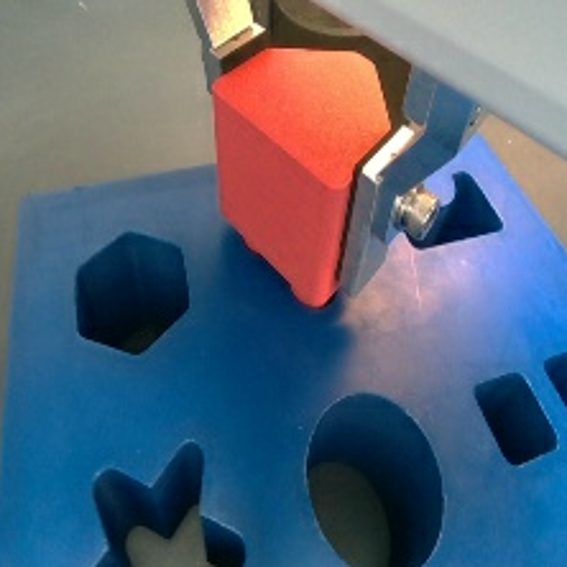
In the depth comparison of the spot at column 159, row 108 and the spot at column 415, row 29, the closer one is the spot at column 415, row 29.
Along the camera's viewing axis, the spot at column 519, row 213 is 19.3 centimeters out.
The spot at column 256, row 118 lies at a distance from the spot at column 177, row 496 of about 9.6 centimeters.
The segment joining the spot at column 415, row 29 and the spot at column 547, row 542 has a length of 11.9 centimeters.
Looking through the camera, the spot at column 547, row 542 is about 12.1 centimeters away.
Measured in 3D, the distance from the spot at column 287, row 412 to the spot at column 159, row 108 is 21.0 centimeters.
